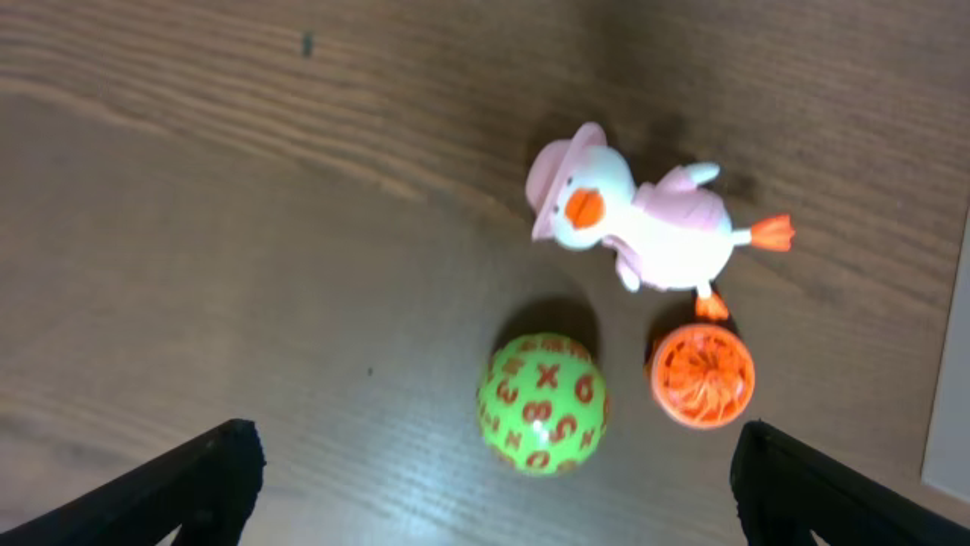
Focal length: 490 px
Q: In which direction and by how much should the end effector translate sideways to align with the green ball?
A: Right: 2.4 cm.
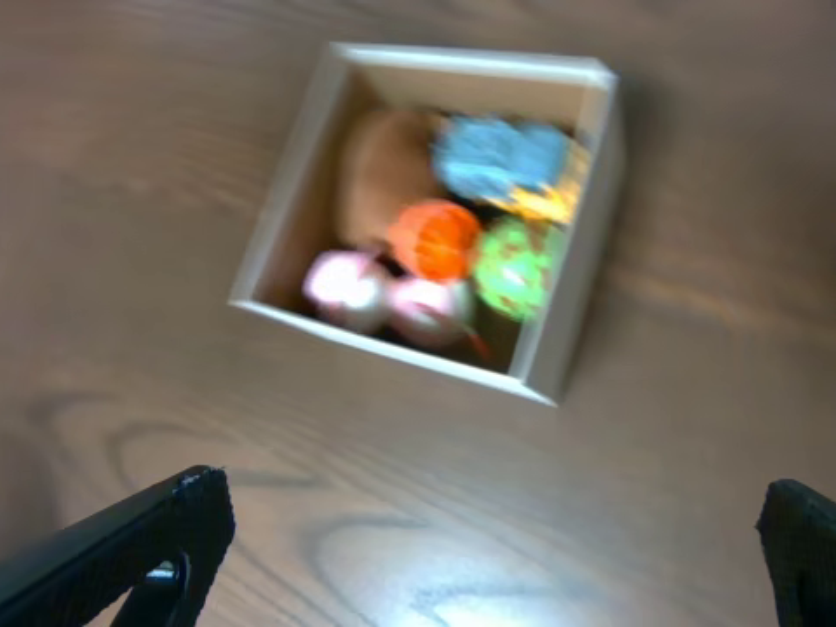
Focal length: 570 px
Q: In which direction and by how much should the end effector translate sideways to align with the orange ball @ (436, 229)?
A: Left: 3.5 cm.
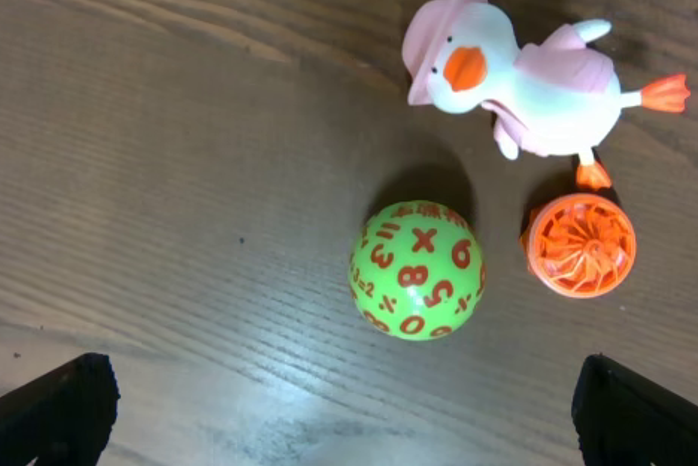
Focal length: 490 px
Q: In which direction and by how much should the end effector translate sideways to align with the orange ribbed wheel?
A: Right: 12.1 cm.
